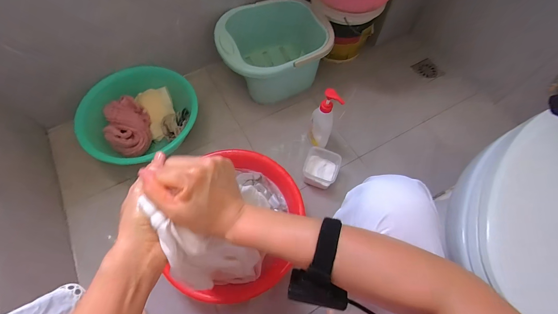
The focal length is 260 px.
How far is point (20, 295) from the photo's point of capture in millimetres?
475

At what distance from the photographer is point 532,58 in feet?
2.86

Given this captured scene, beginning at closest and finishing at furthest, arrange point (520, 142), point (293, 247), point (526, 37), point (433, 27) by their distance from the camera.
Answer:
point (293, 247), point (520, 142), point (526, 37), point (433, 27)

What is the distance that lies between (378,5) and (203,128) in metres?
0.70

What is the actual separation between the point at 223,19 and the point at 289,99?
13.73 inches

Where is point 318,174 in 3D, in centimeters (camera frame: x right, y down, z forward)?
(12.5, 5.6, 81.4)

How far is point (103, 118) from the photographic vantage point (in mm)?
822

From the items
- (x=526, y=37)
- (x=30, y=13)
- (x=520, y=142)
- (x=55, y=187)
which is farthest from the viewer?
(x=526, y=37)

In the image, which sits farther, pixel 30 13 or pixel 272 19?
pixel 272 19

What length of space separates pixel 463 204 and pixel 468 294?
271 mm

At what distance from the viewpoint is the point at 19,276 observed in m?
0.49

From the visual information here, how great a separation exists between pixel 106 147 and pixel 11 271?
392 millimetres

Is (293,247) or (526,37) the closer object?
(293,247)

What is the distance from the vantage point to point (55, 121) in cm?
82.7

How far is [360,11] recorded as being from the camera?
81.1 centimetres

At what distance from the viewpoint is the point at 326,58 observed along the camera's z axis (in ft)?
3.43

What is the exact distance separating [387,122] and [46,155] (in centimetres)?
115.5

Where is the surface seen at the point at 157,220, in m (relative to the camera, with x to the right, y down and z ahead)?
(-0.130, 0.068, 0.277)

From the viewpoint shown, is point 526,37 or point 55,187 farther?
point 526,37

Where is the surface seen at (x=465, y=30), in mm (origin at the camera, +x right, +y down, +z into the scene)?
(795, -541, 1096)

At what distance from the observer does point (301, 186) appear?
2.796ft

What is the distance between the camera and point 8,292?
461 mm

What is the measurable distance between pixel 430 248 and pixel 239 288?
482 millimetres
